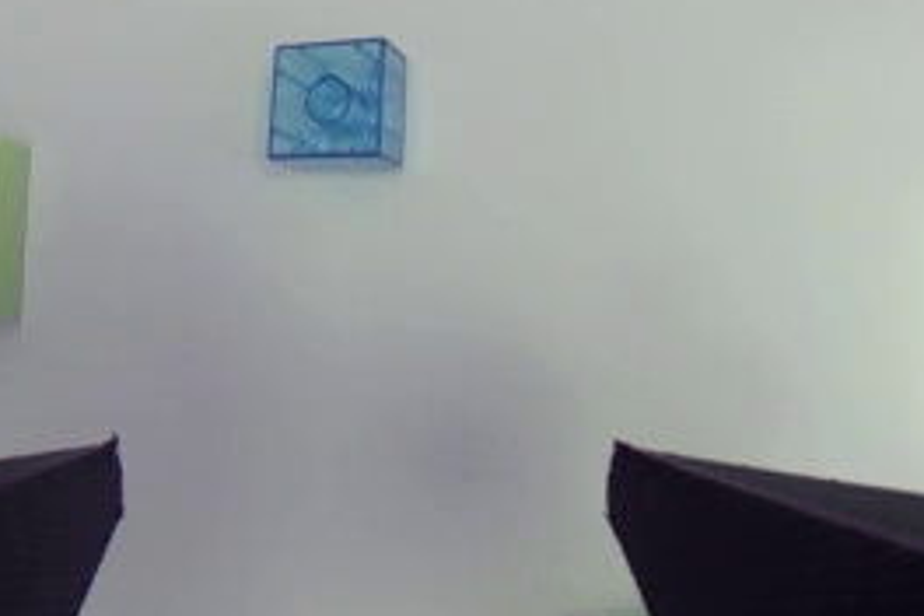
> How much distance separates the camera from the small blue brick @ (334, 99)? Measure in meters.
About 0.202 m.
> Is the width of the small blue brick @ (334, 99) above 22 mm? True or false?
true
